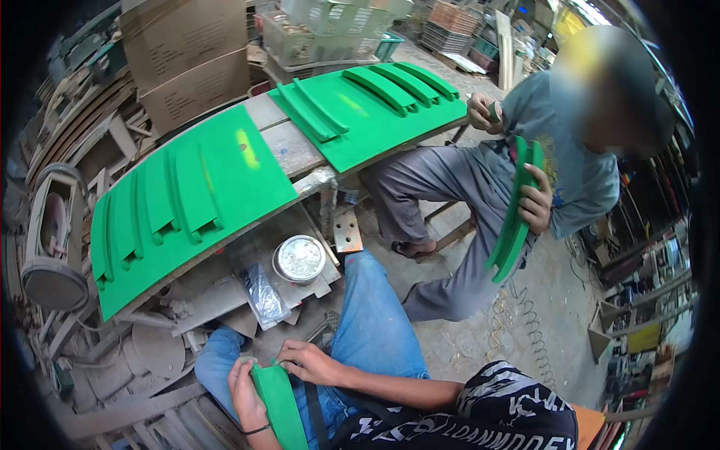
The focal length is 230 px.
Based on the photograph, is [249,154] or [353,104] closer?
[249,154]

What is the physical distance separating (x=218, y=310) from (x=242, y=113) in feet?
1.994

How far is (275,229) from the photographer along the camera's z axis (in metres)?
0.773

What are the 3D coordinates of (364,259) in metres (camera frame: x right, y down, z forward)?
(0.023, 0.072, 0.587)

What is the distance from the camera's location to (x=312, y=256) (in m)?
0.623

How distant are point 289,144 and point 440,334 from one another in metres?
1.035

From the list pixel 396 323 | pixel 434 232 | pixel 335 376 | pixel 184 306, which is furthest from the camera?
pixel 434 232

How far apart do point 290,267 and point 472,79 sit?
3.047 m

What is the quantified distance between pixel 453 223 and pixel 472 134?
2.912 feet

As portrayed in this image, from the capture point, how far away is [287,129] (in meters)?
0.528

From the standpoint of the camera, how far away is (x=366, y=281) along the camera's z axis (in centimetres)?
54.3

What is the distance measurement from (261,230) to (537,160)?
2.652 ft

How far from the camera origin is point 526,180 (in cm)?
33.5

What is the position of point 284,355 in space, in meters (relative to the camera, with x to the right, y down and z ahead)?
(-0.123, 0.214, 0.345)

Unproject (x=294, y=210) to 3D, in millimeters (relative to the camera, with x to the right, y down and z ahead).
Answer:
(-213, -73, 784)

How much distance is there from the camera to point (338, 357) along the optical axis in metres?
0.443

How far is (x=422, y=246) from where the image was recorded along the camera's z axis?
987 millimetres

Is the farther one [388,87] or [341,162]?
[388,87]

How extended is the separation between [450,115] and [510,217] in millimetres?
419

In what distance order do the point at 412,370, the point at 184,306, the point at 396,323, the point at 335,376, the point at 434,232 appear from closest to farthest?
the point at 335,376
the point at 412,370
the point at 396,323
the point at 184,306
the point at 434,232

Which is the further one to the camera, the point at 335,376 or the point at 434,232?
the point at 434,232

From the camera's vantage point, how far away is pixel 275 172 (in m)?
0.466

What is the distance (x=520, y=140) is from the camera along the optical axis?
13.01 inches
